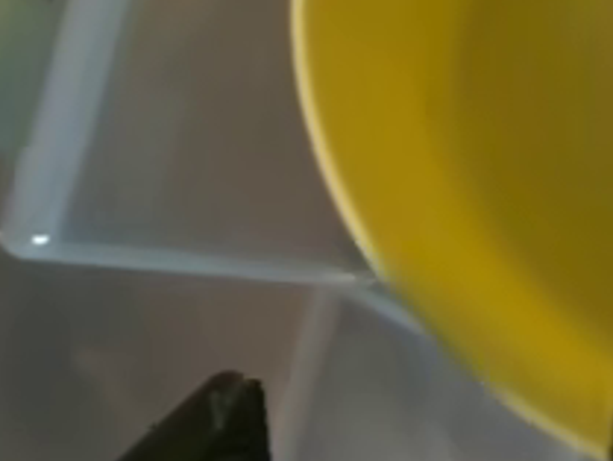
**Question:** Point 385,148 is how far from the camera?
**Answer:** roughly 13.0 cm

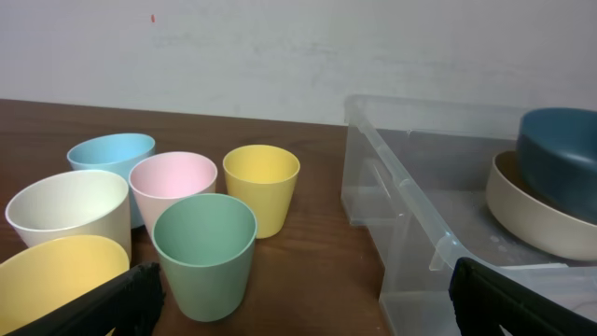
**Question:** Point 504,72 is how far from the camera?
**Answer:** roughly 57.4 cm

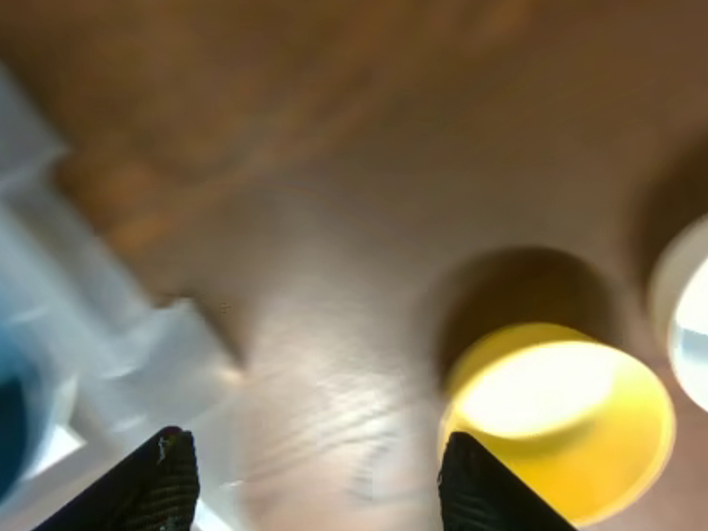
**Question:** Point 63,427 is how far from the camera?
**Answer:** roughly 34.1 cm

